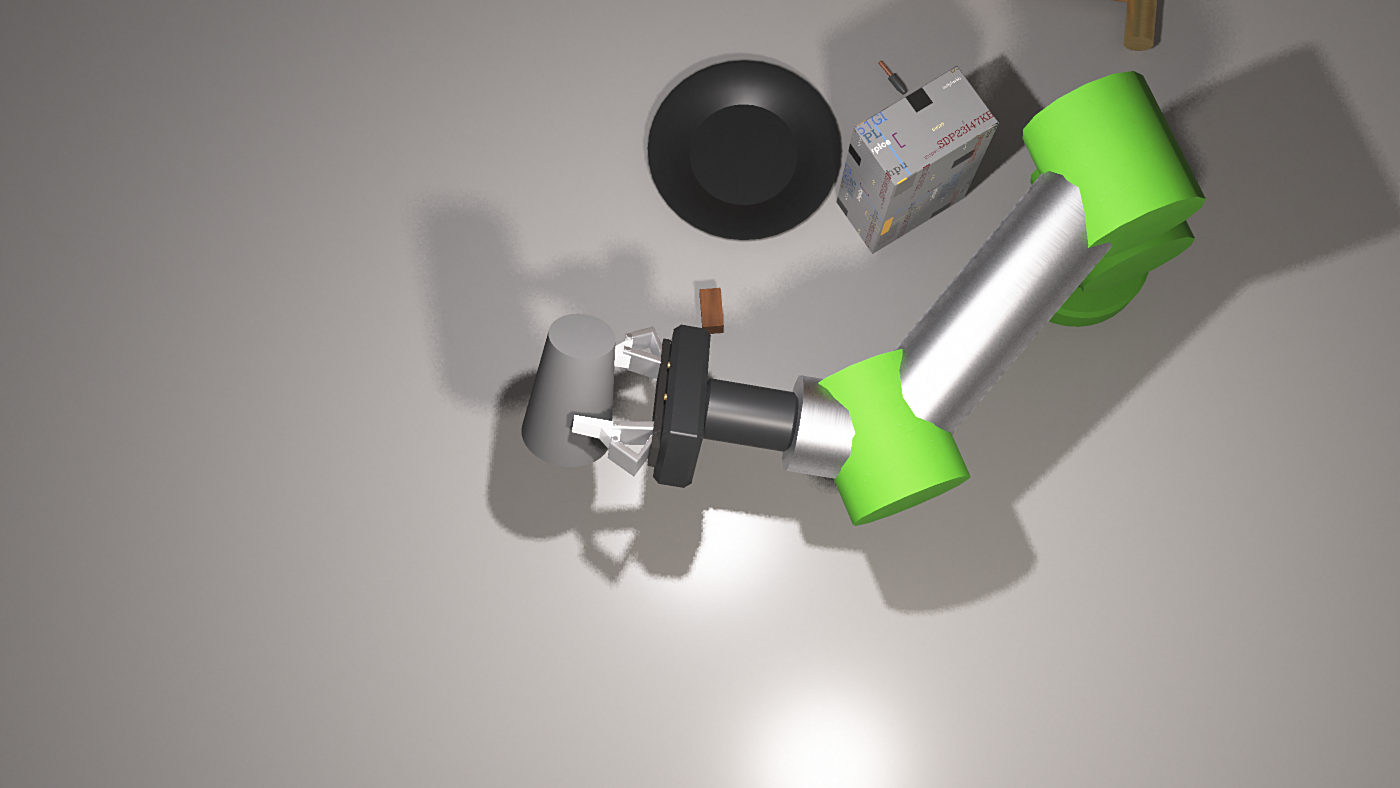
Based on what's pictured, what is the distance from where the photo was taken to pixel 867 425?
101.1 cm

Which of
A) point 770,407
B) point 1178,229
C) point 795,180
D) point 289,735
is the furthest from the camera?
point 795,180

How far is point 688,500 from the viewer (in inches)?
47.99

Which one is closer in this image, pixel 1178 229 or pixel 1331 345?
pixel 1178 229

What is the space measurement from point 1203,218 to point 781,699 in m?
0.573

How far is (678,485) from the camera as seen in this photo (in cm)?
101.5

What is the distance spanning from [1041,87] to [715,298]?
0.369m

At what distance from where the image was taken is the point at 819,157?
1.279 metres

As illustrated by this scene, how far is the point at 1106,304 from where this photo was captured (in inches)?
48.03

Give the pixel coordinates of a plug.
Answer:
[894, 79]

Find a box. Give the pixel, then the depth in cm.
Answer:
(914,159), 111.4 cm

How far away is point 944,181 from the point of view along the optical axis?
1.187m

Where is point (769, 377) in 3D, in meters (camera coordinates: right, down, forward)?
(0.061, -0.015, 1.244)

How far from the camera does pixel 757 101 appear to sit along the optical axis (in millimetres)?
1299

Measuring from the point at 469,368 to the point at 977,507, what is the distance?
1.507 feet

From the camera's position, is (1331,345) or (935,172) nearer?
(935,172)

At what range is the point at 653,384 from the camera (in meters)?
1.243

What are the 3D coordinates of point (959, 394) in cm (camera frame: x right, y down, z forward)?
(18.6, 0.0, 101.4)

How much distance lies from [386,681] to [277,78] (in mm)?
565
